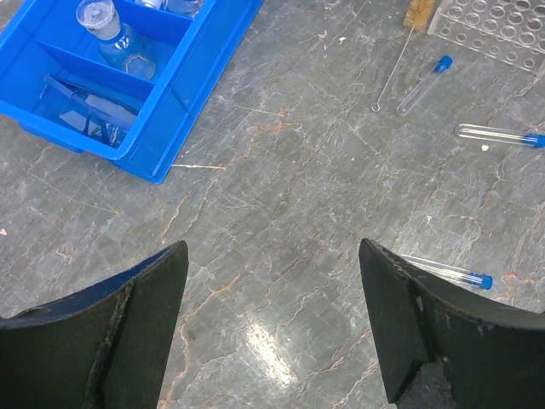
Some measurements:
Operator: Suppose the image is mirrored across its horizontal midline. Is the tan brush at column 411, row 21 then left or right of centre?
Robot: right
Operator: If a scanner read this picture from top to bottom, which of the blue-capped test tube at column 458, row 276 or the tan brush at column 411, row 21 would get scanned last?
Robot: the blue-capped test tube
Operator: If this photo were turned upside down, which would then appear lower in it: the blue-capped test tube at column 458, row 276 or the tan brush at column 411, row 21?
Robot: the tan brush
